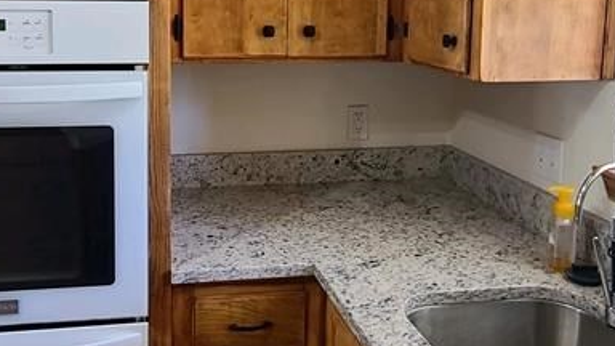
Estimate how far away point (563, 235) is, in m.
1.620
